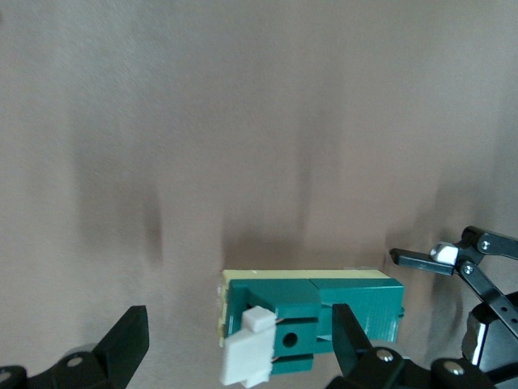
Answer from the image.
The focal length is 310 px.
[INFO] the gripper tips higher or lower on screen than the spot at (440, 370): higher
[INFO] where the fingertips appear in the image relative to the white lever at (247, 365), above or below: above
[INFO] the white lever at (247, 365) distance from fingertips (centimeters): 2.6
